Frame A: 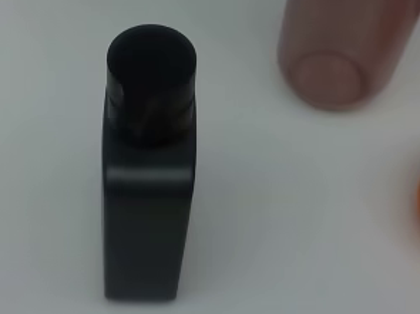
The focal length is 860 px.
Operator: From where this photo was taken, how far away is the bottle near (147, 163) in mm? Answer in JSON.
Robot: {"result_mm": 296}
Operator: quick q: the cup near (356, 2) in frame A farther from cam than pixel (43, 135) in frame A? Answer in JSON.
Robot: {"result": false}
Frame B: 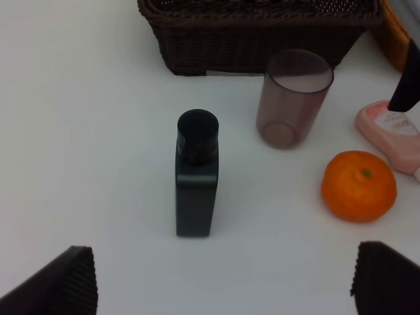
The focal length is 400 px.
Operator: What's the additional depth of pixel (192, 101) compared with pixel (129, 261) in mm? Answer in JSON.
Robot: {"result_mm": 132}
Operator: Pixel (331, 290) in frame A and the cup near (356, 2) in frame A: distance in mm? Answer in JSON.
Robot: {"result_mm": 135}
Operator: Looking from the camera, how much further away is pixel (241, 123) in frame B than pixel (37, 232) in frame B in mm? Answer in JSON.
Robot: {"result_mm": 106}
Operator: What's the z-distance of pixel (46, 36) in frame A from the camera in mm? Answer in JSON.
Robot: {"result_mm": 485}
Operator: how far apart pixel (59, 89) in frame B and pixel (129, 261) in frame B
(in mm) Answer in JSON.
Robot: {"result_mm": 250}
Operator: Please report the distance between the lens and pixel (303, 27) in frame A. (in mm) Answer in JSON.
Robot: {"result_mm": 426}
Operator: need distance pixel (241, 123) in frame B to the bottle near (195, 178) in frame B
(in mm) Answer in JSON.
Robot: {"result_mm": 210}
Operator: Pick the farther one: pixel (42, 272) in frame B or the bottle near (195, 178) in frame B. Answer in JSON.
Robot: {"result": "bottle near (195, 178) in frame B"}
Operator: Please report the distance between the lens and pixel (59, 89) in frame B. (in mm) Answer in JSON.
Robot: {"result_mm": 503}
